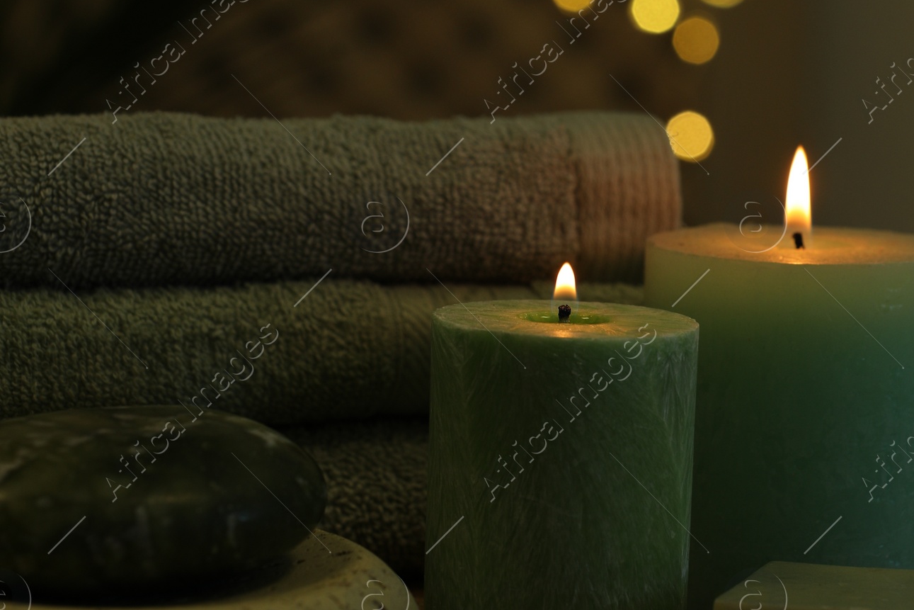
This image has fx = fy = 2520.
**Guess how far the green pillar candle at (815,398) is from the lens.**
Roughly 570 millimetres.

